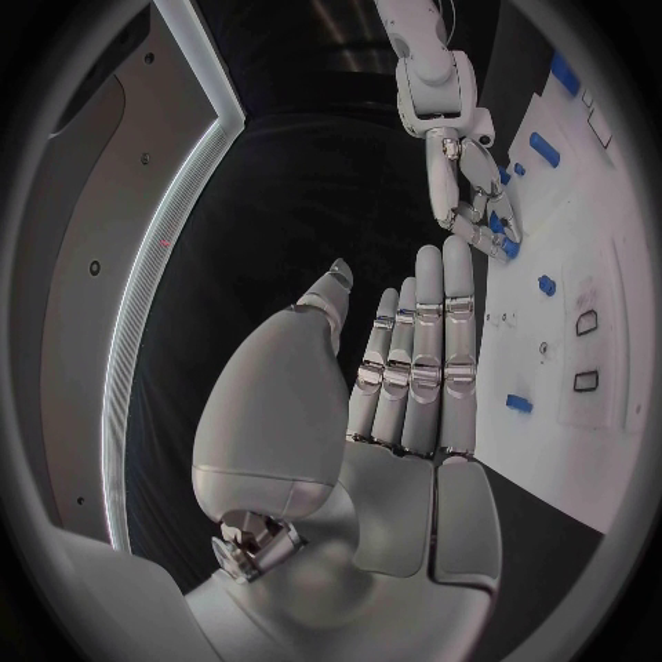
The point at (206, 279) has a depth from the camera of 76.3 centimeters.
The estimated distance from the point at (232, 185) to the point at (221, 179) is 15.5 centimeters.
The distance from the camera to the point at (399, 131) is 71.2 centimeters.
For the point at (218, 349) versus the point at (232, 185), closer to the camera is the point at (218, 349).
